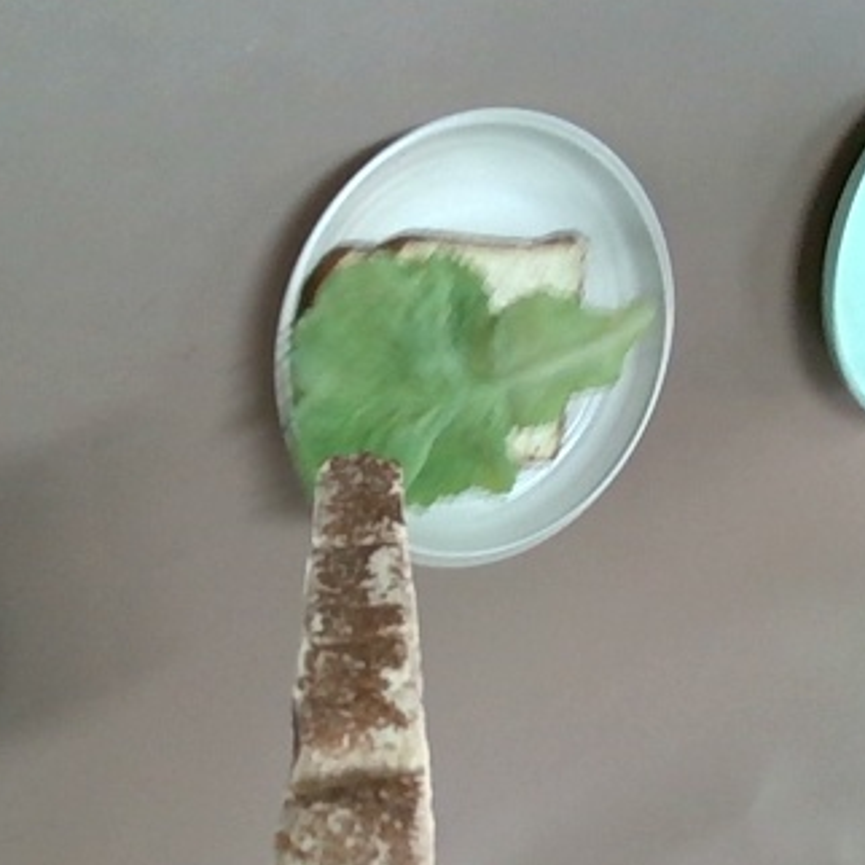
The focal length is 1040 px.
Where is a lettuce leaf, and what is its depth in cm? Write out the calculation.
Location: (444, 380)
Endpoints: (436, 504), (482, 273)
Apparent span = √((482 − 436)² + (504 − 273)²) = 236 px
True span ≈ 10.4 cm
Depth = focal length × true span / apparent span = 1040 × 10.4 / 236 = 45.8 cm
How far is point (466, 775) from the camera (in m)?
0.585
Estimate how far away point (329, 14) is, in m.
0.401
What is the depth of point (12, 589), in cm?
42.5
